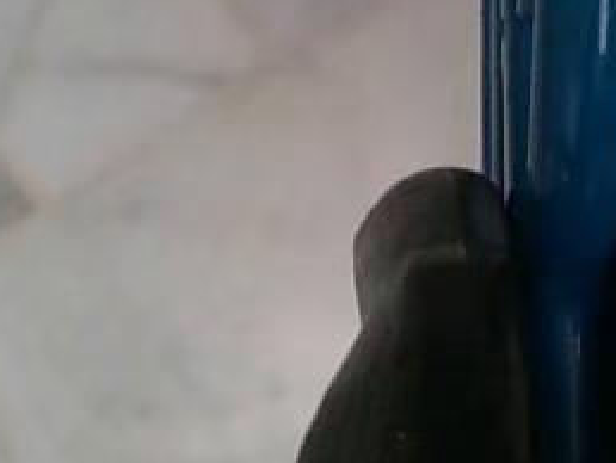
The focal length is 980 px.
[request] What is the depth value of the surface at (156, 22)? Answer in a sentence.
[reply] That's 0.678 m.
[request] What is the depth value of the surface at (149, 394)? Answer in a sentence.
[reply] That's 0.743 m.
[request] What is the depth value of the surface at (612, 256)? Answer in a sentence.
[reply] That's 0.075 m.
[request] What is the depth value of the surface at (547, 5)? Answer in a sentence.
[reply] That's 0.070 m.
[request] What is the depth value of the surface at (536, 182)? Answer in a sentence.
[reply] That's 0.074 m.
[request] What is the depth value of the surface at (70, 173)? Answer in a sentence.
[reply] That's 0.719 m.
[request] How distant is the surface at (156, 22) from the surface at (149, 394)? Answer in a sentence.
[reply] I'd say 0.268 m.
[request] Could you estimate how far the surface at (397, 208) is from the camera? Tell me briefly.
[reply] 0.090 m or so.
